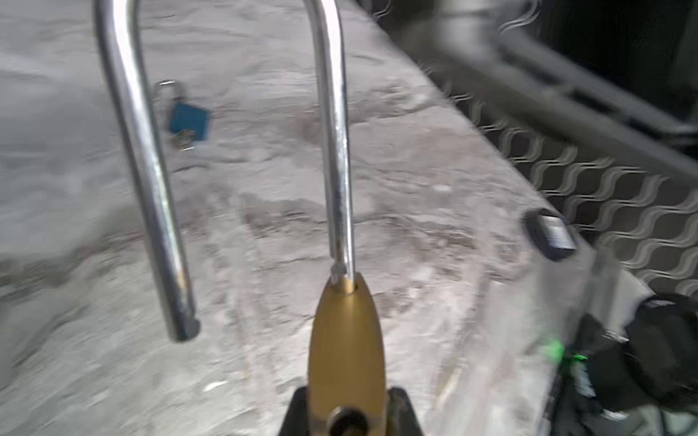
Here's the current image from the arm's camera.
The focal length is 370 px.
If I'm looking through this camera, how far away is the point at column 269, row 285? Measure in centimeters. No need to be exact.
about 34 centimeters
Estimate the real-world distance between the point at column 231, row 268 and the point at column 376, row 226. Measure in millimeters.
about 176 millimeters
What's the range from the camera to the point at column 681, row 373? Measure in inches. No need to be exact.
about 13 inches
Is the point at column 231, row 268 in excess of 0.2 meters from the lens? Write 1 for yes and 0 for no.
1
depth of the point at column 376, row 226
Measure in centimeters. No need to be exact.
about 44 centimeters
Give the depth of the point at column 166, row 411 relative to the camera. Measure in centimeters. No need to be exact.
about 26 centimeters
